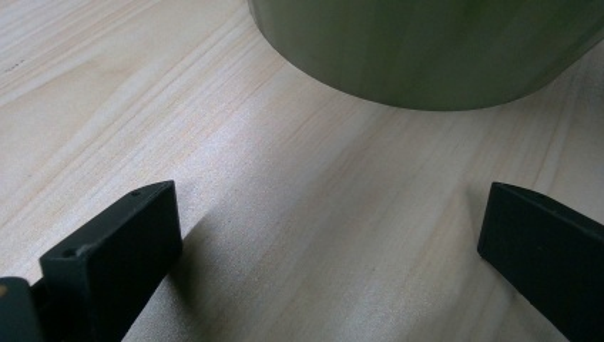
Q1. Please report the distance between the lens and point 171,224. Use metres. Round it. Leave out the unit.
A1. 0.08

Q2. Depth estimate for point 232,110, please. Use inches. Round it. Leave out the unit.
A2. 5

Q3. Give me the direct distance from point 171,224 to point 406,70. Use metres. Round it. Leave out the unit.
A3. 0.09

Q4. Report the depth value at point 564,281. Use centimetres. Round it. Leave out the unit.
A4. 6

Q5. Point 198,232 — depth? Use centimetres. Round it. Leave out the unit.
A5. 10

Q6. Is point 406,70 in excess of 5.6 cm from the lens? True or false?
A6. true

